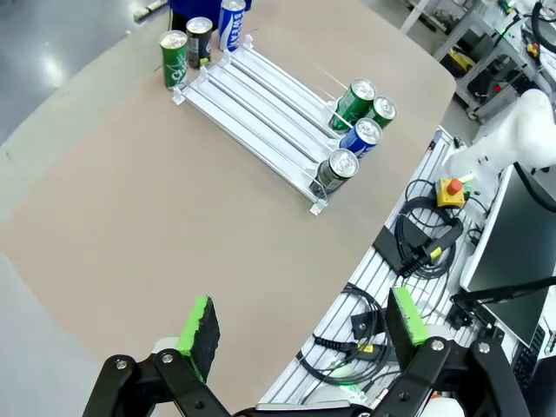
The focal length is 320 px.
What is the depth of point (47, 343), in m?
0.52
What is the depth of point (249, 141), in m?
0.61
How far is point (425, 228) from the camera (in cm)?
82.2
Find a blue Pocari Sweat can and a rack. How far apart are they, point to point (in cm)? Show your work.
Blue Pocari Sweat can: at (366, 135), depth ≈ 50.8 cm
Rack: at (267, 110), depth ≈ 63.8 cm
Difference in the image plane ≈ 19.0 cm
Depth difference = 63.8 - 50.8 = 13.0 cm
Straight-line distance = √(difference in the image plane² + depth difference²) = √(19.0² + 13.0²) = 23.0 cm
